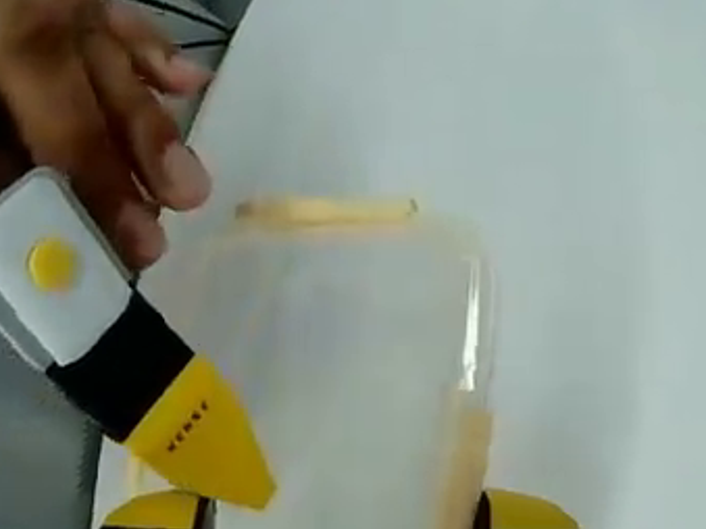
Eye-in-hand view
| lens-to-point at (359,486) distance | 17.3 cm |
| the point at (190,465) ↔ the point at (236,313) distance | 14.2 cm |
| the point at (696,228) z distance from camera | 16.1 cm |
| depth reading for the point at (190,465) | 8.5 cm |
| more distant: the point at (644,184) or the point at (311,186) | the point at (311,186) |
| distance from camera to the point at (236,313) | 22.3 cm |
